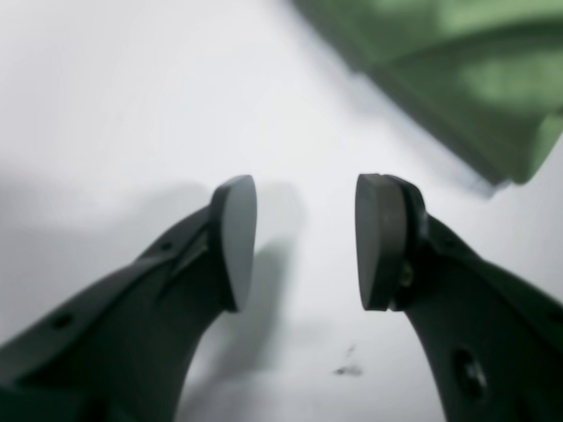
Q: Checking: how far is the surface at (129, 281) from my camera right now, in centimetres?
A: About 6.9 centimetres
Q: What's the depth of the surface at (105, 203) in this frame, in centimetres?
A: About 16.8 centimetres
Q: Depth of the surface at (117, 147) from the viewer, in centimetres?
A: About 16.6 centimetres
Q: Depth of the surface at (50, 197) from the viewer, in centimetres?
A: About 16.7 centimetres
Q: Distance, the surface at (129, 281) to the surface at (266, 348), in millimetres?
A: About 130 millimetres
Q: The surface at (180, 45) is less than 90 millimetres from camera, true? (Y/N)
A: N
